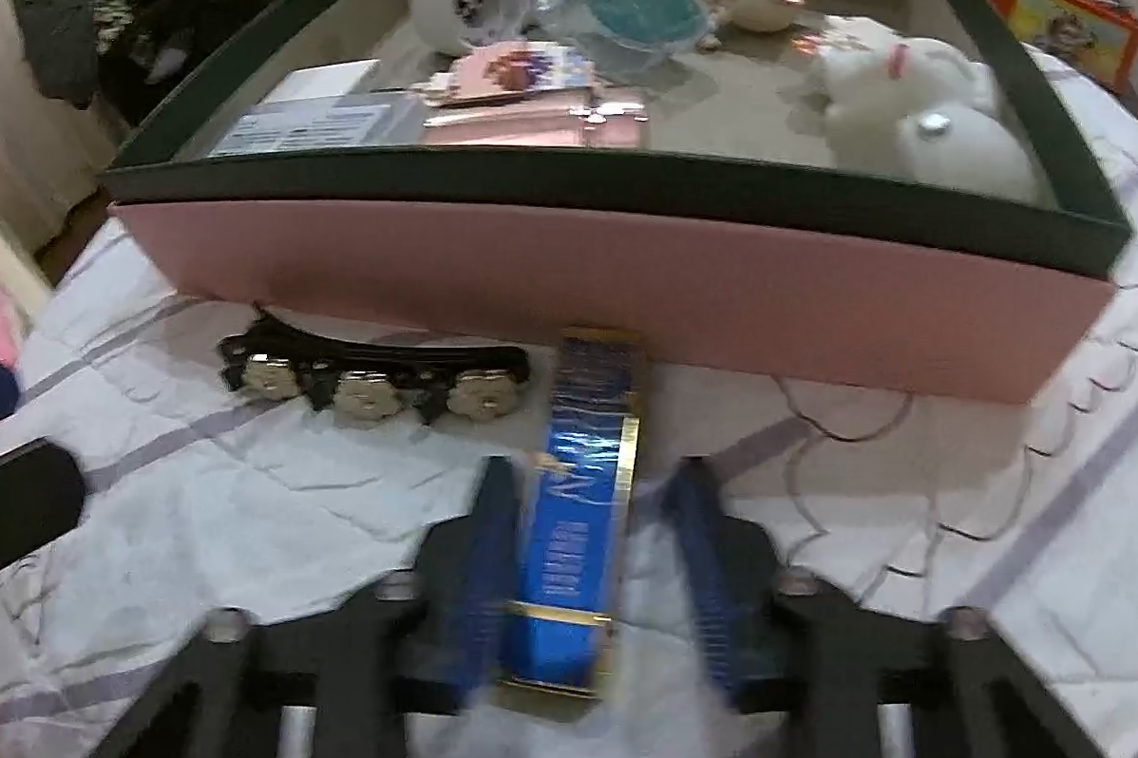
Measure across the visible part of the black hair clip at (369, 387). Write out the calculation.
True size ≈ 1.8 cm
Edges: (365, 419), (376, 344)
Size in pixels = sqrt((376 - 365)^2 + (419 - 344)^2) = 76 px
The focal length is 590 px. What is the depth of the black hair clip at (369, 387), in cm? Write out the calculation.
Depth = focal length * true size / size in pixels = 590 * 1.8 / 76 = 14.0 cm
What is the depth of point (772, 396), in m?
0.129
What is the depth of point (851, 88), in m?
0.132
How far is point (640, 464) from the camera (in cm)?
12.3
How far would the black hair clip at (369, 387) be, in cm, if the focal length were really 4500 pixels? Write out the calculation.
Depth = focal length * true size / size in pixels = 4500 * 1.8 / 76 = 106.6 cm
